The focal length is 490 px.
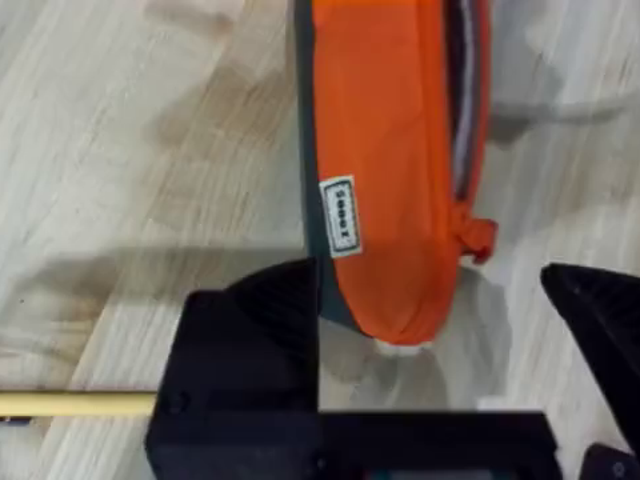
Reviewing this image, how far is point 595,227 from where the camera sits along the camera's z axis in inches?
12.35

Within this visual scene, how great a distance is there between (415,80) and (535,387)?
20.2 centimetres

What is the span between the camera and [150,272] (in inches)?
9.95

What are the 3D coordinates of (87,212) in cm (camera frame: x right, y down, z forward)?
(-11.9, -1.4, 25.0)

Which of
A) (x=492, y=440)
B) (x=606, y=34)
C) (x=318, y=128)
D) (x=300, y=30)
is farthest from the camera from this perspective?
(x=606, y=34)

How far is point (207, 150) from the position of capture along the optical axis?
0.875 ft

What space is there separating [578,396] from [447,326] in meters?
0.10

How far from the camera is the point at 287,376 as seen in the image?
4.76 inches

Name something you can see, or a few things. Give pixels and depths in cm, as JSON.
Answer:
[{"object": "tan pen", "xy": [54, 403], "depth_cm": 22.9}]

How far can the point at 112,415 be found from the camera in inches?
9.28

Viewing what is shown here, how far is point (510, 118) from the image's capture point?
31.1cm

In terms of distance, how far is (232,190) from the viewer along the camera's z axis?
26.7 centimetres

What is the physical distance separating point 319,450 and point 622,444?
11.20 inches

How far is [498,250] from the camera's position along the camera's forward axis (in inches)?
11.68

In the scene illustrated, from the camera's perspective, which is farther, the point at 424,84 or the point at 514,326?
the point at 514,326

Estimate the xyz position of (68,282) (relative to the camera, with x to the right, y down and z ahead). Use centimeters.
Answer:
(-12.6, 2.1, 24.4)

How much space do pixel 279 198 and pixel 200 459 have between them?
0.599 ft

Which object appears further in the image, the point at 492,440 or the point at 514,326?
the point at 514,326
